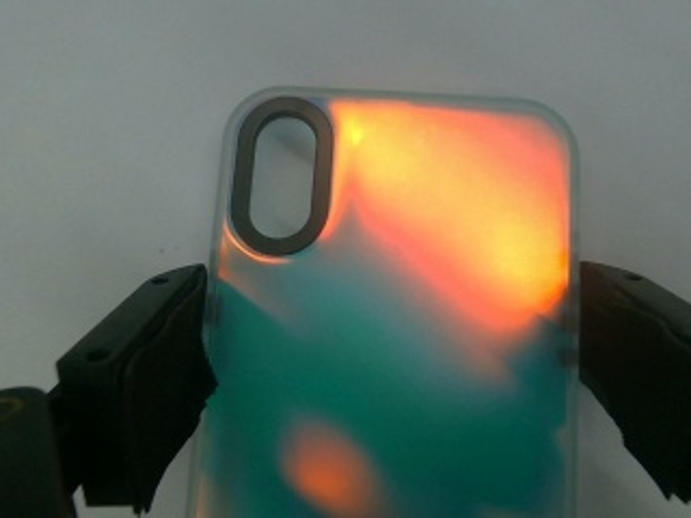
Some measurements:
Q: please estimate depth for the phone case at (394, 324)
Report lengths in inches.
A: About 3.3 in
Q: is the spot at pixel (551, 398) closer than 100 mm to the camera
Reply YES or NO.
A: YES
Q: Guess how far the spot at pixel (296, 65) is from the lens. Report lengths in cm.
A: About 11.1 cm
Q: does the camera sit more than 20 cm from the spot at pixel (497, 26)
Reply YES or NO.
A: NO
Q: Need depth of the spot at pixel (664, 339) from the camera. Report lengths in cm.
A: About 6.5 cm
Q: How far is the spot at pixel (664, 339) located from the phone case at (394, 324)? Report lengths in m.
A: About 0.041 m
